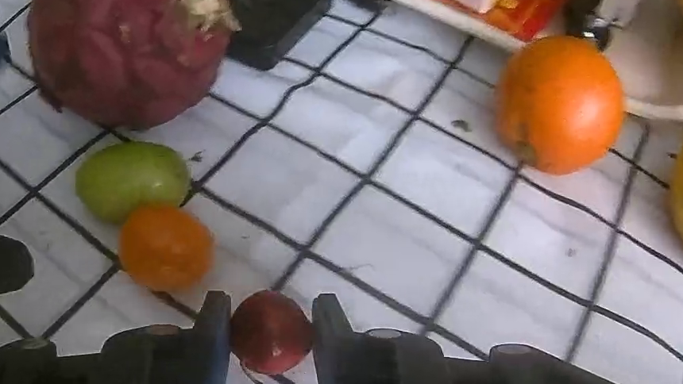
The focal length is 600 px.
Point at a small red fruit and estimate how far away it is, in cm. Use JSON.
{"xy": [270, 329], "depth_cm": 14.3}
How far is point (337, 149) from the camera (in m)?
0.225
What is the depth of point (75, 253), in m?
0.195
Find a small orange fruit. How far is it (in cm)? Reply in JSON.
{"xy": [164, 247], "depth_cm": 17.5}
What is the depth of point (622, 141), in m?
0.230
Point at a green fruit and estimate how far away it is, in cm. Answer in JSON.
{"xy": [133, 180], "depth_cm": 18.9}
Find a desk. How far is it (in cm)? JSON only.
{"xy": [438, 215], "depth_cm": 20.6}
